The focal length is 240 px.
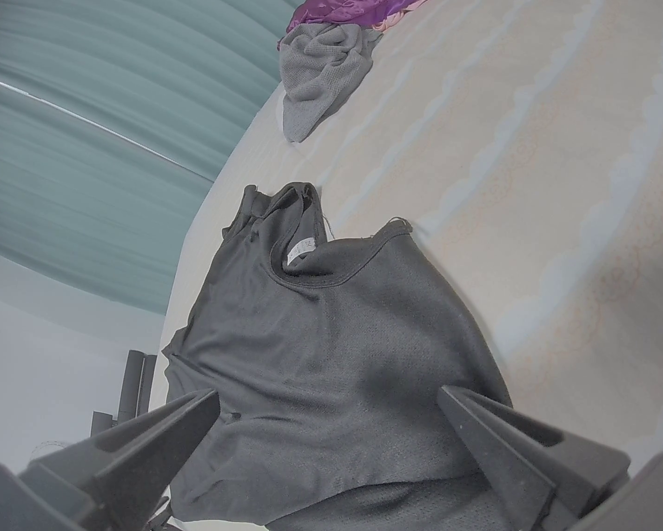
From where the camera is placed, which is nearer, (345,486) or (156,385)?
(345,486)

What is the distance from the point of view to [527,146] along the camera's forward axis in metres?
0.10

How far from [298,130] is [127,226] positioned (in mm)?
1924

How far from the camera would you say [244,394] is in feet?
0.69

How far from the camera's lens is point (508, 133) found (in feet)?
0.38

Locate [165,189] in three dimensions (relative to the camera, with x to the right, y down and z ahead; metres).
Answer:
(-1.161, -0.543, 1.443)

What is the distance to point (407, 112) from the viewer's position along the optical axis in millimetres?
191

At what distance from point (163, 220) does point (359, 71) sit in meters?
1.86

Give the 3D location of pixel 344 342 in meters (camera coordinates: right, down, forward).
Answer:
(0.009, 0.050, 0.151)

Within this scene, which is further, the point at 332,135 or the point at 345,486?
the point at 332,135

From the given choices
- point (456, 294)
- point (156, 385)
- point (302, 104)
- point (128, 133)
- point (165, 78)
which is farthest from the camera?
point (128, 133)

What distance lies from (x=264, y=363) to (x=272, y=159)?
37.7 centimetres

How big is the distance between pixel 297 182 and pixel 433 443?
0.830ft

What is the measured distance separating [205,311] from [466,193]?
17.23 inches

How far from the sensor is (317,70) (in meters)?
0.29

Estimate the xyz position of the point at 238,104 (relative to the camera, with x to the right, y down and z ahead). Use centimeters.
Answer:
(-55.8, -98.1, 125.0)

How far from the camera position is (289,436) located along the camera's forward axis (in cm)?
14.8

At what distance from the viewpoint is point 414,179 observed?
0.530 ft

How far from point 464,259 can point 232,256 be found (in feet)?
1.18

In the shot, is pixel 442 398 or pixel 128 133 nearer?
pixel 442 398

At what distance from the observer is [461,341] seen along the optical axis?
9.8 cm

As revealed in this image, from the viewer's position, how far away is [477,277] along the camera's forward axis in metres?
0.11

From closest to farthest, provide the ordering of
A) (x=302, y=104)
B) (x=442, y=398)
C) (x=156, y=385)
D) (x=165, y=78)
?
(x=442, y=398) → (x=302, y=104) → (x=156, y=385) → (x=165, y=78)
